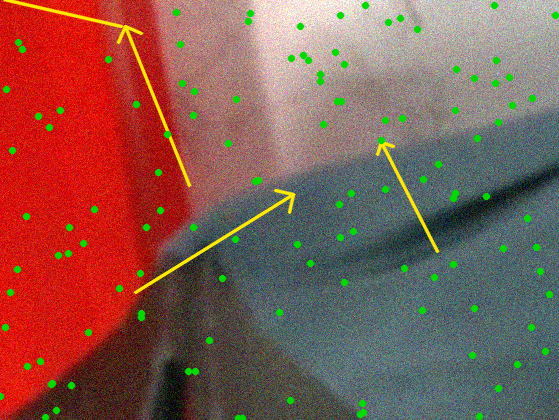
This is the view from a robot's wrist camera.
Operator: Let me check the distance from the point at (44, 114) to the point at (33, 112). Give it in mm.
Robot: 4
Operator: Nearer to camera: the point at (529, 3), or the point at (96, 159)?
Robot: point at (96, 159)
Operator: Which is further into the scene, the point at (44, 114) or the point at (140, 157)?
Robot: point at (44, 114)
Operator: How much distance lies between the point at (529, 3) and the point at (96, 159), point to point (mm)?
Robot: 120
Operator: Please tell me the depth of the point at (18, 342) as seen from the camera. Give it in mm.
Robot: 269
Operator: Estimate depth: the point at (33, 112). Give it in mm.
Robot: 257
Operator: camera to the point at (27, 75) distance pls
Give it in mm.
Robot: 256
